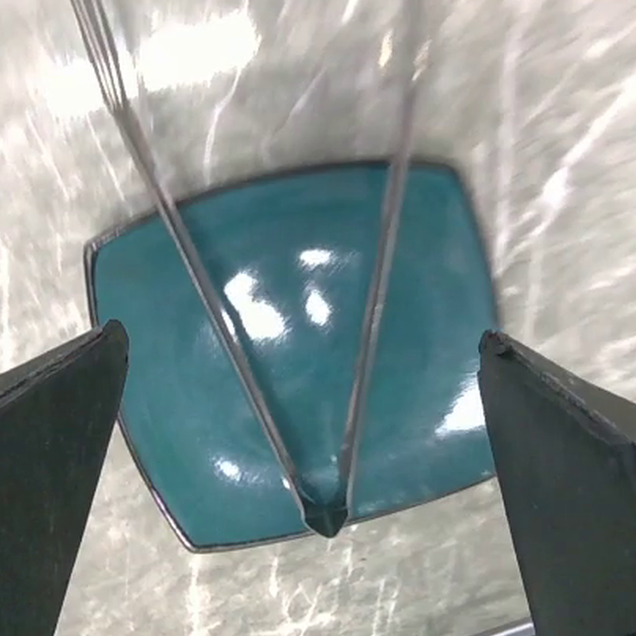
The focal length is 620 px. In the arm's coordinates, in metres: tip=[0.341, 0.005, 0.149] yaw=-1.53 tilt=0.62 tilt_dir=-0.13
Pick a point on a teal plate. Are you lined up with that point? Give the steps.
Teal plate: pixel (287, 241)
Spot straight below the gripper: (279, 229)
Error right in the picture ~ 0.003 m
Error up in the picture ~ -0.006 m
Picture right, in the arm's axes = (cos(yaw), sin(yaw)) = (cos(-1.53), sin(-1.53)) = (0.041, -0.999)
Picture up, in the arm's axes = (-sin(yaw), cos(yaw)) = (0.999, 0.041)
Move = error right * picture right + error up * picture up = 0.003 * (0.041, -0.999) + (-0.006) * (0.999, 0.041) = (-0.006, -0.003) m
New position = tip + move = (0.341, 0.005) + (-0.006, -0.003) = (0.335, 0.002) m
Length of the move = sqrt((-0.006)**2 + (-0.003)**2) = 0.007 m
Lined up (within 0.02 m)? 0.007 < 0.02, so yes
